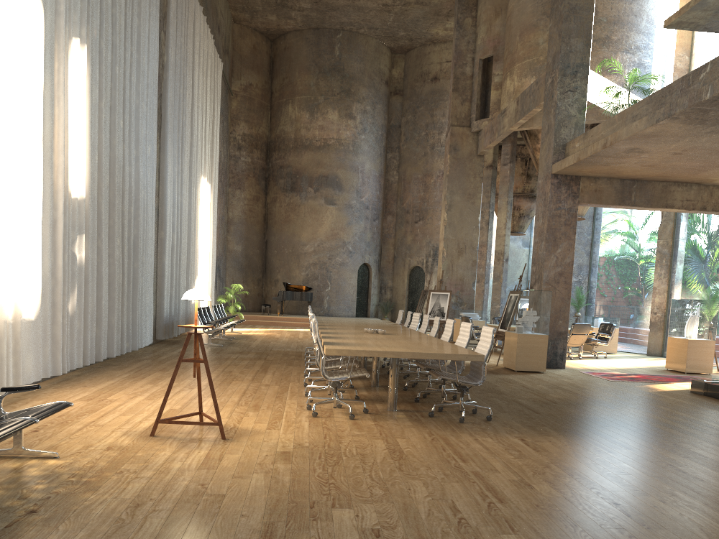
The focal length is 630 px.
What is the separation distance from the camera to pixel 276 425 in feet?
19.7

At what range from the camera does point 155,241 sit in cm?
1382

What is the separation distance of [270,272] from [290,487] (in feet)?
75.4

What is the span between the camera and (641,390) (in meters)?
9.92

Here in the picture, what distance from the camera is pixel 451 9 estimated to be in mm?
23956

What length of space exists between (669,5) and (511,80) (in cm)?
408

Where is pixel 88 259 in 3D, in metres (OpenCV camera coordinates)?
(-3.83, -0.14, 9.05)

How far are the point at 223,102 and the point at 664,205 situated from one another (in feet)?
52.9

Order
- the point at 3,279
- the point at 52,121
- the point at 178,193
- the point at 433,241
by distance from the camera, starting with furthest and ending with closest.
the point at 433,241 → the point at 178,193 → the point at 52,121 → the point at 3,279

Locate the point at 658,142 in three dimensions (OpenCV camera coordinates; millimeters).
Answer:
(4587, -1924, 10038)

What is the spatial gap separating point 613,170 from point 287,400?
8.13 meters

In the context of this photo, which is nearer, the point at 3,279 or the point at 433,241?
the point at 3,279

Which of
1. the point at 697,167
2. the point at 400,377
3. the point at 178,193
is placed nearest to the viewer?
the point at 400,377

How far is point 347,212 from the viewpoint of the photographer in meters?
26.1

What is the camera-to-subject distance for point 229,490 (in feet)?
12.9

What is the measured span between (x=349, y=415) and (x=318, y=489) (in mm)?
2417

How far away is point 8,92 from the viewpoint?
22.4ft

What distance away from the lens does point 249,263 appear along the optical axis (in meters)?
26.4

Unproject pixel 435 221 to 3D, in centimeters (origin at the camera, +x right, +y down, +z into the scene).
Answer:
(312, -193, 2647)

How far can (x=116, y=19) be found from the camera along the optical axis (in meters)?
10.3

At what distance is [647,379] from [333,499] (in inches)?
372

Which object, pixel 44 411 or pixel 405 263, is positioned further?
pixel 405 263

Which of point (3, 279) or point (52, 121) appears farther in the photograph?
point (52, 121)
